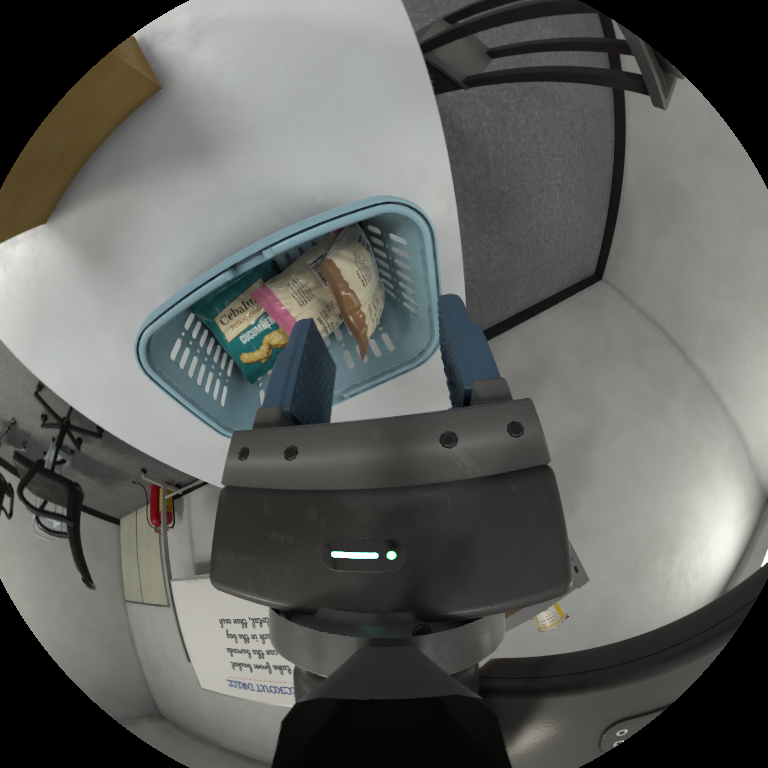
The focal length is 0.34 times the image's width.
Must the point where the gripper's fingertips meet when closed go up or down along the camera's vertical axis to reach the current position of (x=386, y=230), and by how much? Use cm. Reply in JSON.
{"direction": "up", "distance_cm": 12.1}

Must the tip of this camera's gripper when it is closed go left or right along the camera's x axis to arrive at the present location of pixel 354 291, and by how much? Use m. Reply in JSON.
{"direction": "left", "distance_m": 0.023}

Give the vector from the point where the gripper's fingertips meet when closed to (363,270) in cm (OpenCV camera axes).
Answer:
(-1.6, -7.4, 8.3)

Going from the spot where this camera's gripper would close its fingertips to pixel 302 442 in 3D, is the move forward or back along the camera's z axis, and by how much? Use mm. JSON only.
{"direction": "back", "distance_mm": 59}

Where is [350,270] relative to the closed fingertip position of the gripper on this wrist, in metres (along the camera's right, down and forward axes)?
(-0.026, -0.069, 0.071)

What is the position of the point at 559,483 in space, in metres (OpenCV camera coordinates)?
(0.907, 0.515, 1.061)

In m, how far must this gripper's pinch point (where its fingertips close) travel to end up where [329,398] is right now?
0.041

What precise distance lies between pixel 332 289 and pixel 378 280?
92 millimetres

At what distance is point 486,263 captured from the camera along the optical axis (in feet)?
4.195

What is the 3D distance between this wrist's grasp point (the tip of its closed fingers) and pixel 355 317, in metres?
0.104

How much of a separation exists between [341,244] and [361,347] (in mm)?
99

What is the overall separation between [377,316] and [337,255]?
8.3 centimetres

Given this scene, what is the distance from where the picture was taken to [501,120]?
0.645 metres

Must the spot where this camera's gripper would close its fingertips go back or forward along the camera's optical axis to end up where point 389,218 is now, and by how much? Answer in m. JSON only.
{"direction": "forward", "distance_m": 0.062}

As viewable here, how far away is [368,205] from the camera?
0.145 m

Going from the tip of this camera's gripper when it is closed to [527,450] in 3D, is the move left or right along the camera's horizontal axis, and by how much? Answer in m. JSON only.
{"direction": "right", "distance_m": 0.037}

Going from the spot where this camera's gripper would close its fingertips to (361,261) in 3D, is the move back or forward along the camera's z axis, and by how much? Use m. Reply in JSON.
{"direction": "forward", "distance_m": 0.084}

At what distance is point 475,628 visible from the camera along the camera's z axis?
0.113 feet

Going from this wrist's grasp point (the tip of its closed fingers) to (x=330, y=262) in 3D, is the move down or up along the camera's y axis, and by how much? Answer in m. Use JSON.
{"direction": "up", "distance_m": 0.069}

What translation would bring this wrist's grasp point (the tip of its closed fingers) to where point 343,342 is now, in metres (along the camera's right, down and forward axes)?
(-0.048, -0.026, 0.184)
